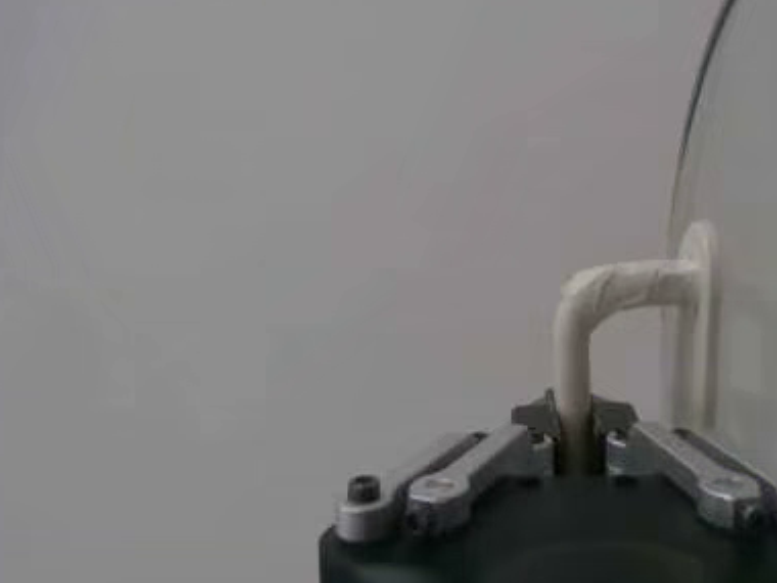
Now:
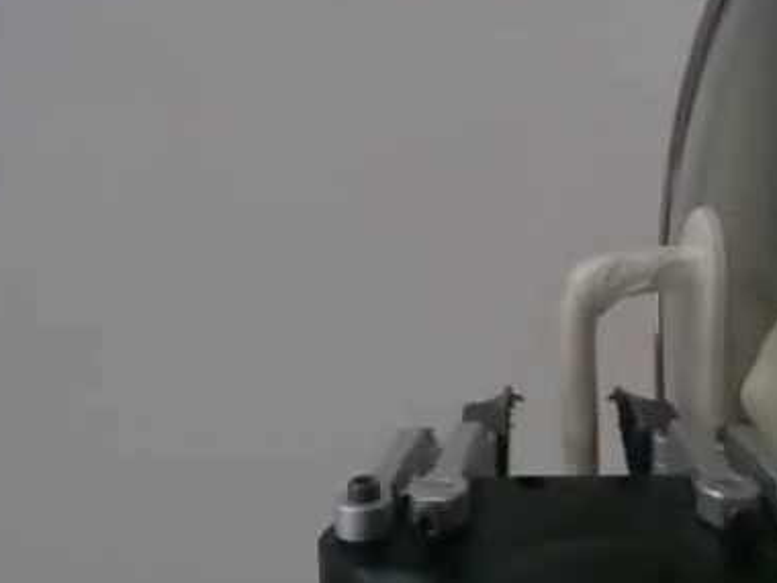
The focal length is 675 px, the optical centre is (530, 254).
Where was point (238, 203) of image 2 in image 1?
[577, 57]
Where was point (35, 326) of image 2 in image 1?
[394, 140]
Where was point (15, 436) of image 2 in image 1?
[361, 229]
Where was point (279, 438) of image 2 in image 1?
[573, 273]
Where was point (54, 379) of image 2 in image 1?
[399, 186]
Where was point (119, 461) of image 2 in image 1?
[437, 265]
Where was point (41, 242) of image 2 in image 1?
[411, 71]
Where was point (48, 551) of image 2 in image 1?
[368, 330]
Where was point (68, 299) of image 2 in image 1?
[423, 121]
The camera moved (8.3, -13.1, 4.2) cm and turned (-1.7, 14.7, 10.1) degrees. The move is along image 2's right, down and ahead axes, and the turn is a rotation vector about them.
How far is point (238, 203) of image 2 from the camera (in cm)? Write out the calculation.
In image 1: (577, 57)
Lens distortion: small
With the camera's turn undone = (577, 57) rotated by (1.7, -14.7, -10.1) degrees = (364, 41)
Disparity in y = 41 - 203 = -162 px
Pixels from centre = 41 - 254 = -213 px
Depth = (focal length × move down - pixels from centre × move ahead) / disparity = (675 × (-13.1) - (-213) × 4.2) / (-162) = (-8842.5 - (-894.6)) / (-162) = -7947.9 / (-162) = 49.1 cm
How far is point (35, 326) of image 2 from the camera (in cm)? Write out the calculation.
In image 1: (394, 140)
Lens distortion: small
With the camera's turn undone = (394, 140) rotated by (1.7, -14.7, -10.1) degrees = (177, 152)
Disparity in y = 152 - 326 = -174 px
Pixels from centre = 152 - 254 = -102 px
Depth = (focal length × move down - pixels from centre × move ahead) / disparity = (675 × (-13.1) - (-102) × 4.2) / (-174) = (-8842.5 - (-428.4)) / (-174) = -8414.1 / (-174) = 48.4 cm
